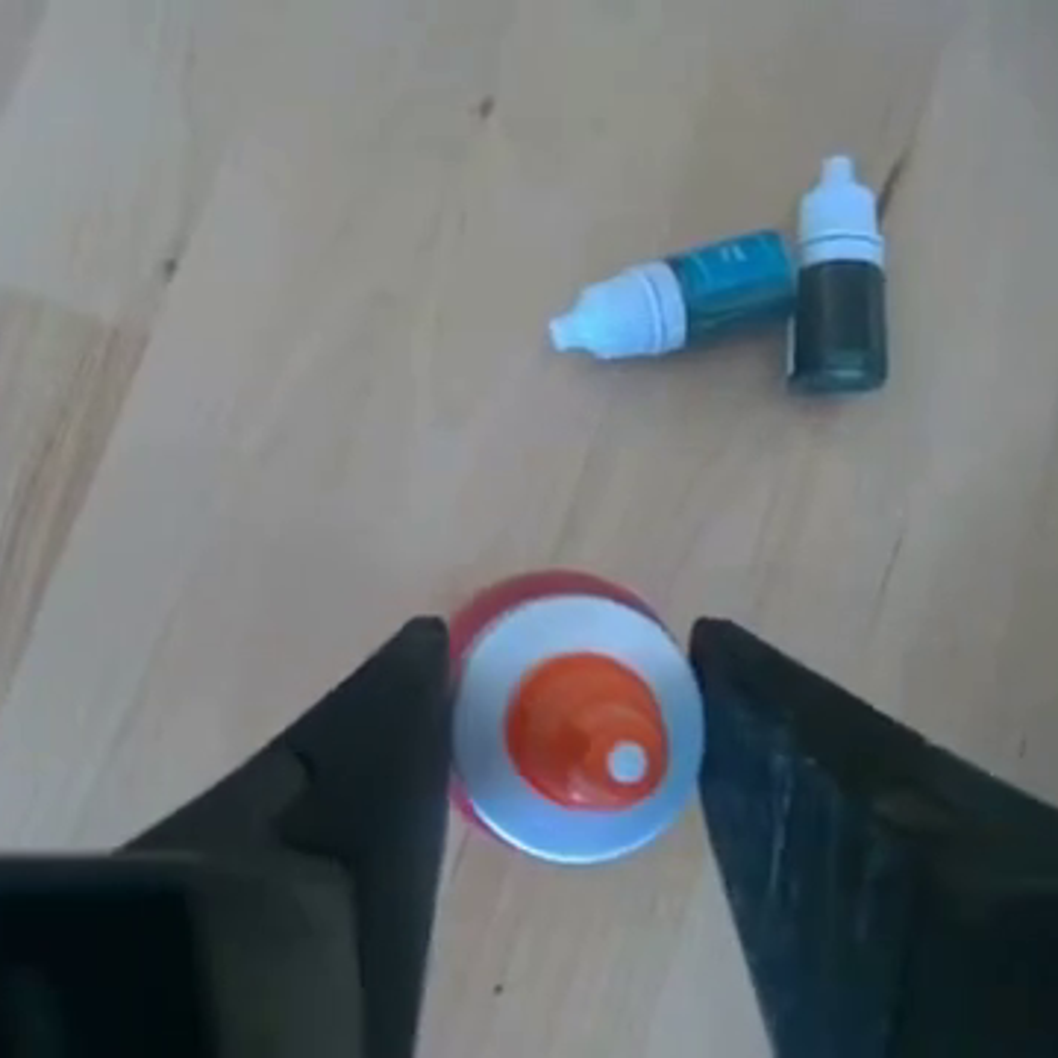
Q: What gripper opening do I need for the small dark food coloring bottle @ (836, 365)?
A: 1.6 cm wide.
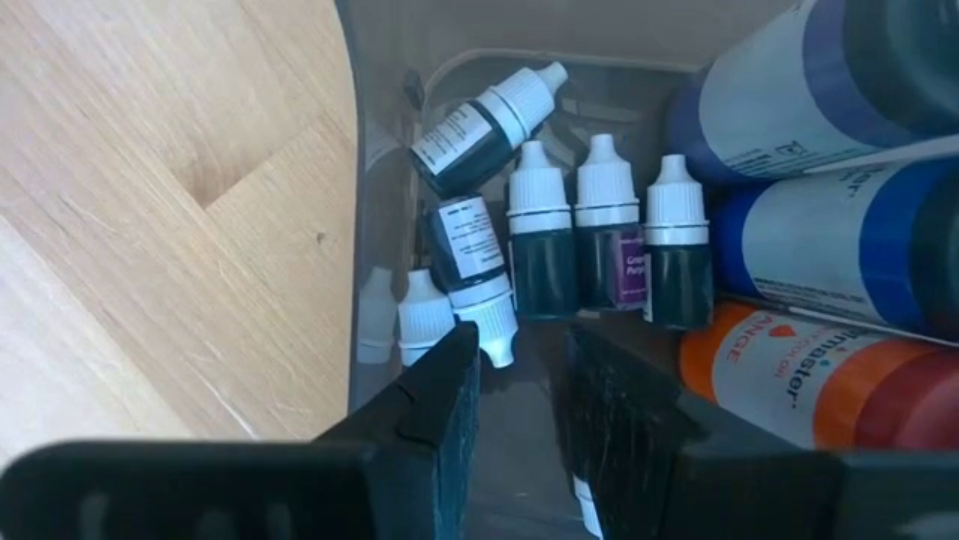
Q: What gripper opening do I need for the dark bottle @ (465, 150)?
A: 1.7 cm wide.
